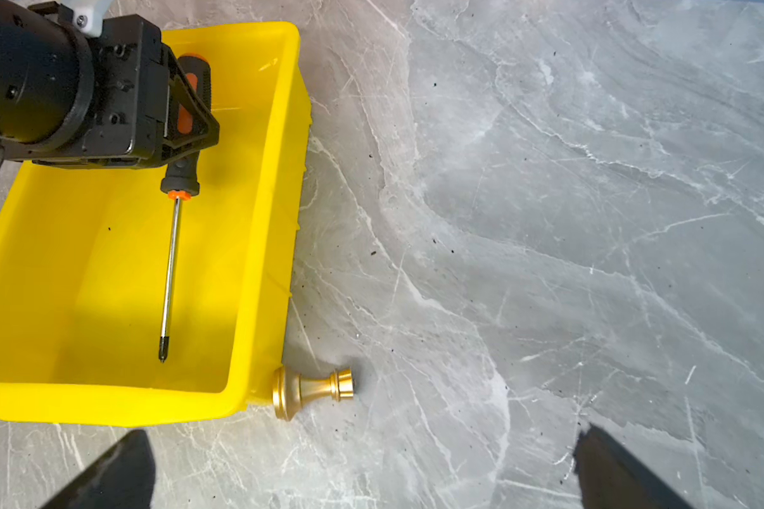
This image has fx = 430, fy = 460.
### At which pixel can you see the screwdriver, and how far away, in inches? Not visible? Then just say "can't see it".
(x=171, y=261), 11.4 in

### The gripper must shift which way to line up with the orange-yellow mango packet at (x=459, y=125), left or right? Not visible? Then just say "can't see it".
can't see it

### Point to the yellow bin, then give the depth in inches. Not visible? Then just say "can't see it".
(x=100, y=398), 8.1 in

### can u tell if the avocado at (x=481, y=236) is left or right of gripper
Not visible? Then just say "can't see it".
can't see it

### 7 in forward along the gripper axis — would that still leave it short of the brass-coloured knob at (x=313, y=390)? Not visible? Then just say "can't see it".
no

